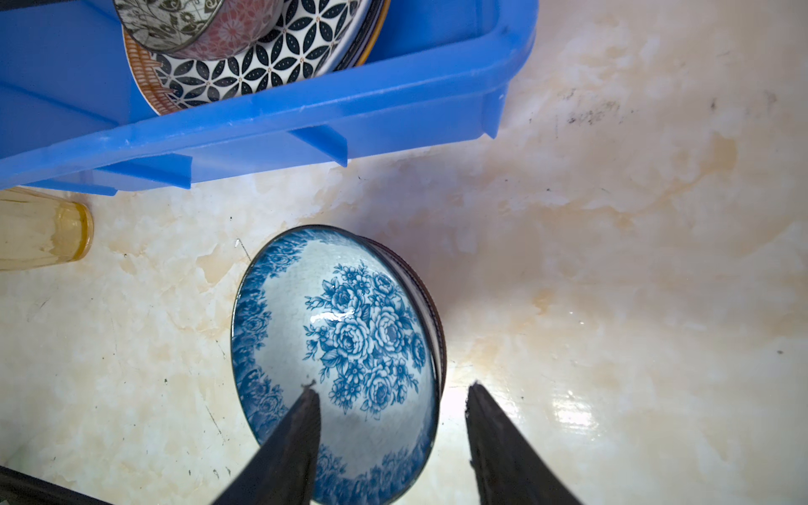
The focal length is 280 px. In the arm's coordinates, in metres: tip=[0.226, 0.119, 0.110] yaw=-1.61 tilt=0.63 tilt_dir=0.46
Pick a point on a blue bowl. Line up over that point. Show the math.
Blue bowl: at (341, 341)
Spot straight below the gripper: (423, 353)
Error right in the picture ~ -0.054 m
Error up in the picture ~ -0.001 m
Picture right, in the arm's axes = (cos(yaw), sin(yaw)) = (cos(-1.61), sin(-1.61)) = (-0.039, -0.999)
Picture up, in the arm's axes = (-sin(yaw), cos(yaw)) = (0.999, -0.039)
Move = error right * picture right + error up * picture up = -0.054 * (-0.039, -0.999) + (-0.001) * (0.999, -0.039) = (0.001, 0.054) m
Target = tip + move = (0.226, 0.119) + (0.001, 0.054) = (0.227, 0.173) m
Distance to move = sqrt(0.001**2 + 0.054**2) = 0.054 m
Lined up already (within 0.02 m)? 0.054 >= 0.02, so no
